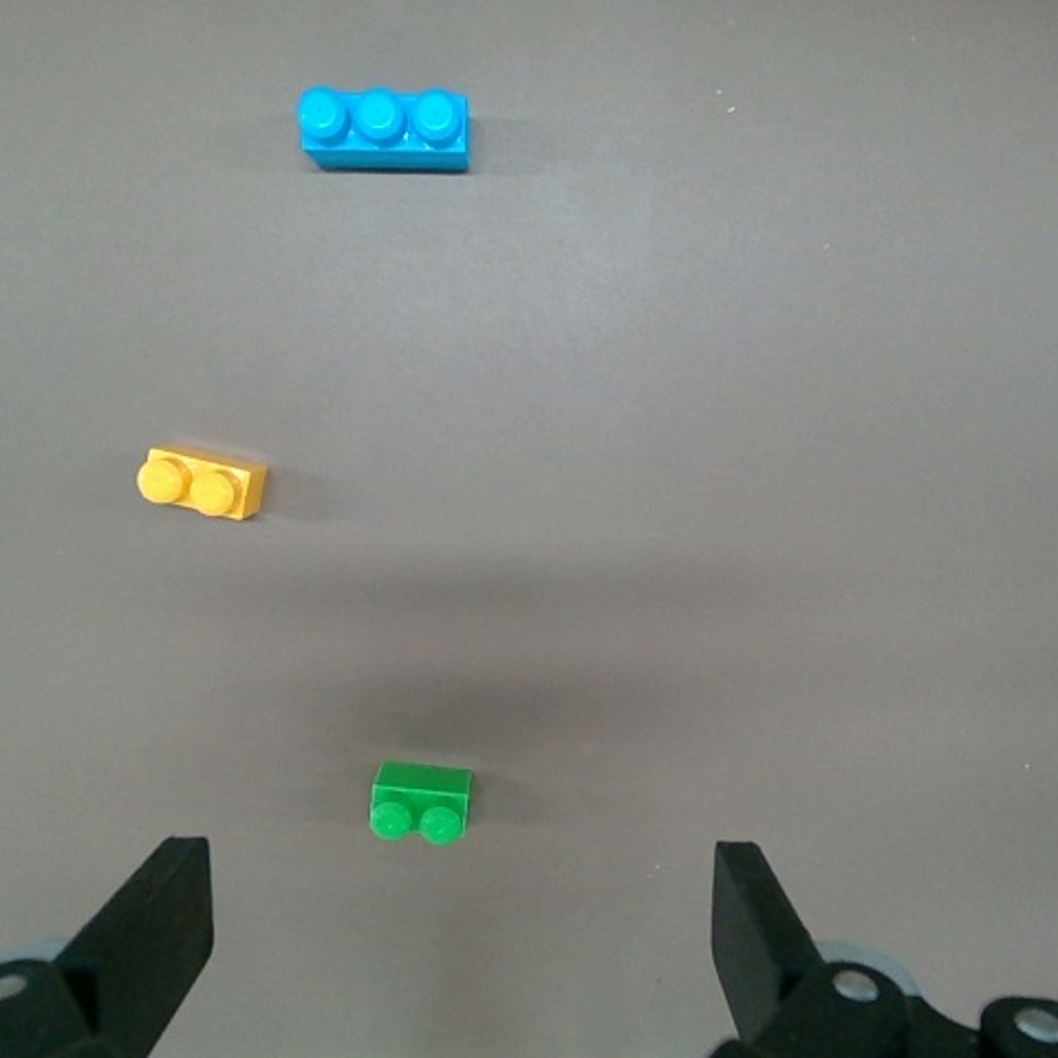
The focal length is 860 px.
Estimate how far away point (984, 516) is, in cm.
56.3
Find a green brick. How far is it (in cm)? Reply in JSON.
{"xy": [422, 799], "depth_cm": 55.4}
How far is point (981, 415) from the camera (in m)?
0.551
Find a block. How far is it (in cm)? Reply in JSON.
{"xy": [378, 126], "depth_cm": 47.2}
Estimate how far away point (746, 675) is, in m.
0.583
